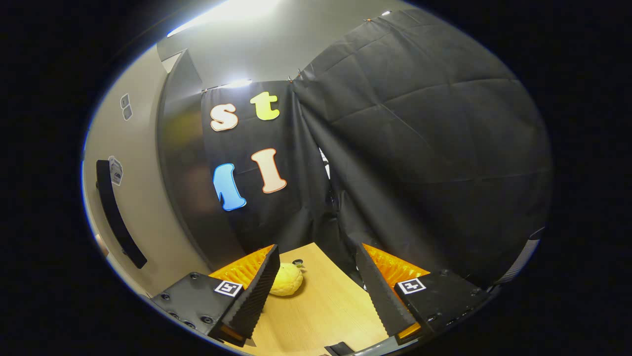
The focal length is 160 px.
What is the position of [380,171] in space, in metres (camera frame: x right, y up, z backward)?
(0.275, 0.046, -0.638)

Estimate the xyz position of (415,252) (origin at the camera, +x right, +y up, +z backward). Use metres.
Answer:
(0.435, -0.357, -0.529)

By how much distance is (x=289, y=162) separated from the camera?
3.470 feet

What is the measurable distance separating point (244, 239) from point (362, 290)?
0.748m

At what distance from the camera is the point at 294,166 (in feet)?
3.513

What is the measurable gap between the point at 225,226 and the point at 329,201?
66.2cm

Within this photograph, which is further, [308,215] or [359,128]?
[308,215]

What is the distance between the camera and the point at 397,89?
428 millimetres

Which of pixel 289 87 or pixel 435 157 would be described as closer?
pixel 435 157

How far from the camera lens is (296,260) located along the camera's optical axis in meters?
0.710

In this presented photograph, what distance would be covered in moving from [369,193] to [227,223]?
64.5 cm

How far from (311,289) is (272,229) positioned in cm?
56.7

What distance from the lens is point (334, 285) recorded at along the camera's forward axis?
487 mm

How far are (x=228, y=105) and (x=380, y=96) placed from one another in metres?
0.939

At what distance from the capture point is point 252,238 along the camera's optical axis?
881mm

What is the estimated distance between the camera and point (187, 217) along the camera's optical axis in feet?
0.849

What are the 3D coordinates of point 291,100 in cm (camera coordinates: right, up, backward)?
(-20.0, 71.7, -107.3)

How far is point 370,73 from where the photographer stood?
0.487m

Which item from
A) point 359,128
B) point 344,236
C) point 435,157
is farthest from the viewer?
point 344,236

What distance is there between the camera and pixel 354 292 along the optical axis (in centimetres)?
42.2

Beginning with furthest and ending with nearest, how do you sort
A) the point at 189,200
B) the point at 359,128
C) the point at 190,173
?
1. the point at 359,128
2. the point at 190,173
3. the point at 189,200

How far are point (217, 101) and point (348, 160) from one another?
978 millimetres

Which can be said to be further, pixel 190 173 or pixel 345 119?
pixel 345 119
